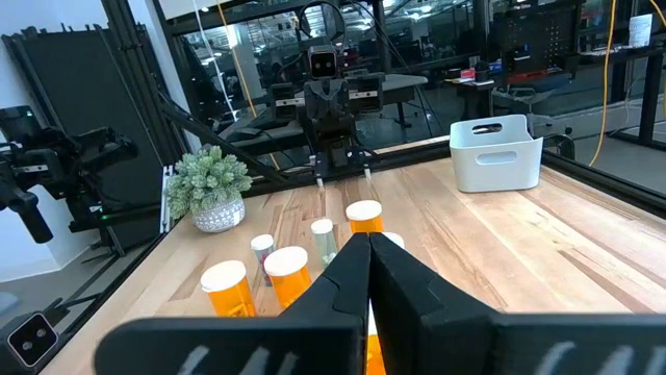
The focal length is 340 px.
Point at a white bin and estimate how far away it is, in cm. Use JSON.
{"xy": [495, 157], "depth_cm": 52.8}
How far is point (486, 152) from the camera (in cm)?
52.5
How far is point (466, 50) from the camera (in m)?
3.425
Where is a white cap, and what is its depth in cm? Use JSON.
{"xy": [285, 260], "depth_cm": 35.2}
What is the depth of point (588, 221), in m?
0.428
